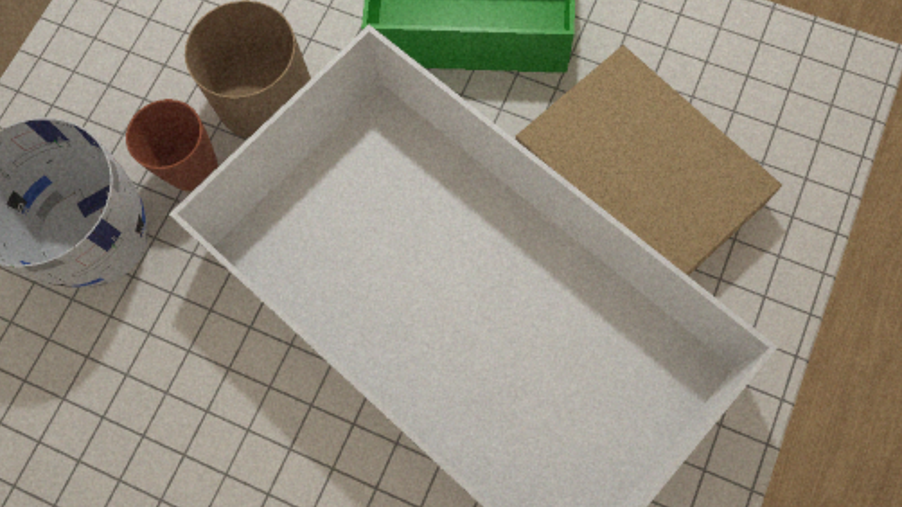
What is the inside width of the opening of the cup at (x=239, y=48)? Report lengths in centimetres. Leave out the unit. 7
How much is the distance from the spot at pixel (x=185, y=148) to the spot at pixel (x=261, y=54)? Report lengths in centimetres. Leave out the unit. 9
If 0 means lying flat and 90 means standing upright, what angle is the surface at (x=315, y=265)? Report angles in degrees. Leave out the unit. 0
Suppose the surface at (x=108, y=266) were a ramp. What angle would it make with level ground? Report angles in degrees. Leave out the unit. 80
